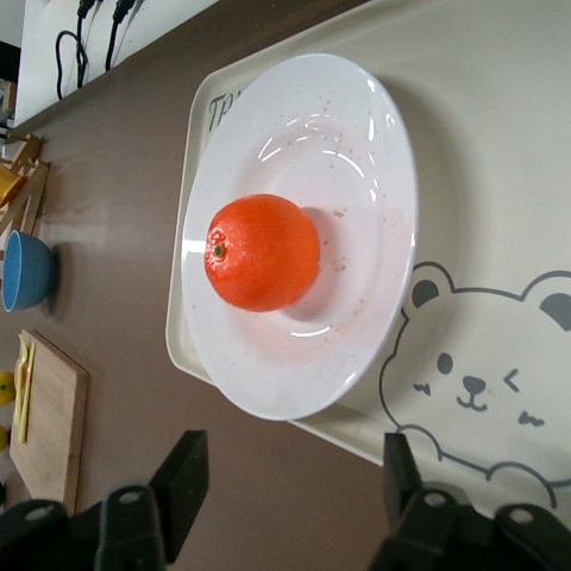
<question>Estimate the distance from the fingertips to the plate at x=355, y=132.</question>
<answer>18.9cm.</answer>
